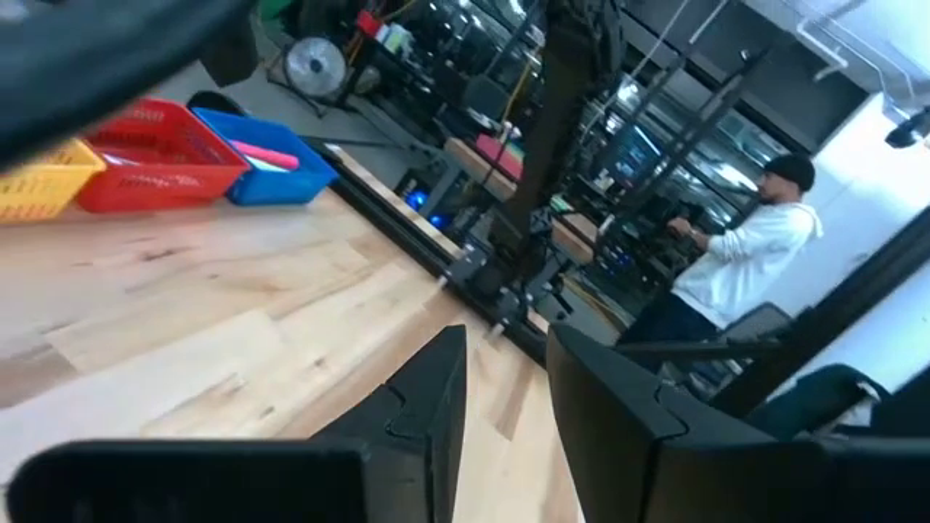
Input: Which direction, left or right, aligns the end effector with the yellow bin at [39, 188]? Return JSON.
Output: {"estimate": "left"}
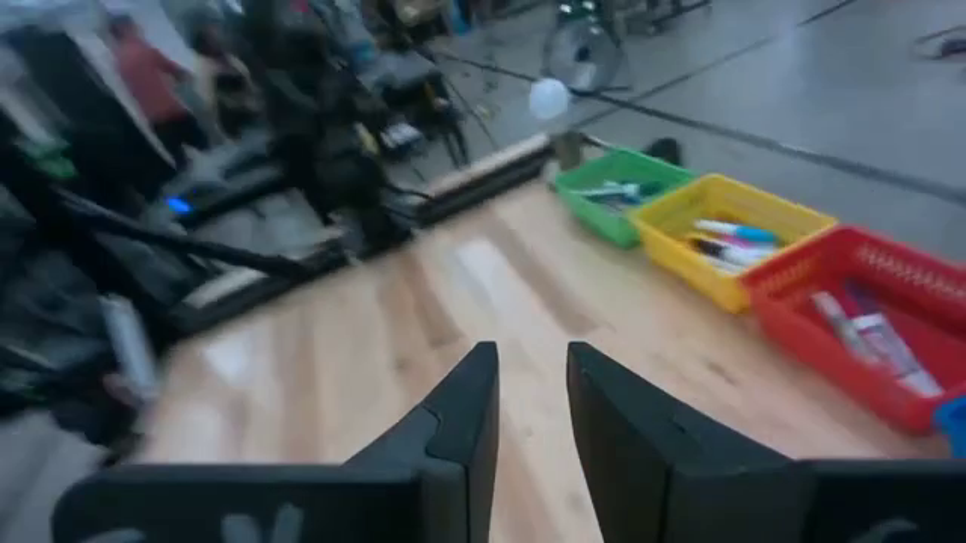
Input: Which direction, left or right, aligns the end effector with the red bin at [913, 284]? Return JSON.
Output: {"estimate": "right"}
